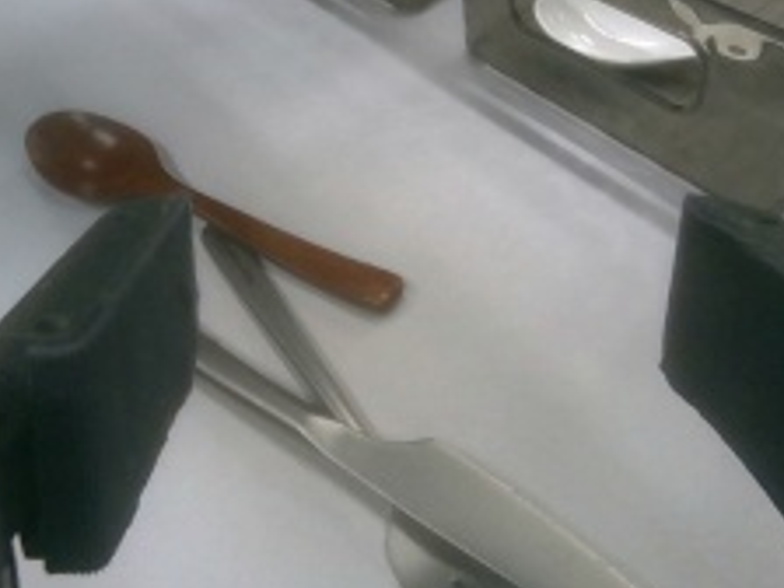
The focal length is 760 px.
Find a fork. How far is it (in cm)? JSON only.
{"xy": [421, 565], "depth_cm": 19.9}
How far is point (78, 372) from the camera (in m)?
0.07
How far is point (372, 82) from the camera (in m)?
0.34
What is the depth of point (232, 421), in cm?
23.8
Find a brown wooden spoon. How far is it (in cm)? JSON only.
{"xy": [92, 155], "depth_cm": 30.5}
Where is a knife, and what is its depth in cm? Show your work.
Location: (432, 484)
Edges: (399, 510), (441, 446)
Size in pixels = sqrt((441 - 399)^2 + (510 - 446)^2) = 77 px
Physical size: about 2.0 cm
Distance from the camera = focal length * physical size / size in pixels = 760 * 2.0 / 77 = 19.7 cm
